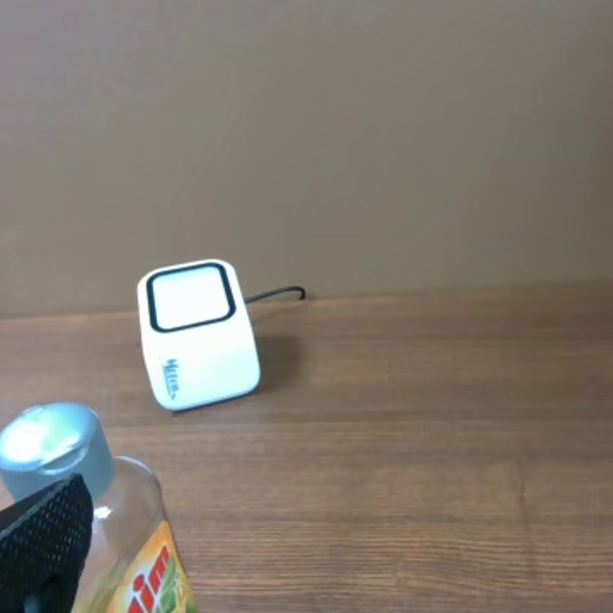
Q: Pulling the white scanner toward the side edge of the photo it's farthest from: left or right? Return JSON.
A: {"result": "right"}
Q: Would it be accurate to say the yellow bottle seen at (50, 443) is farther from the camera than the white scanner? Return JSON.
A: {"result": "no"}
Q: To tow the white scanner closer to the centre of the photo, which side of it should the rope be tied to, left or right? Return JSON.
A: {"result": "right"}
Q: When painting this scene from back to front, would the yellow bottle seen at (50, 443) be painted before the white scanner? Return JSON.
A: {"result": "no"}
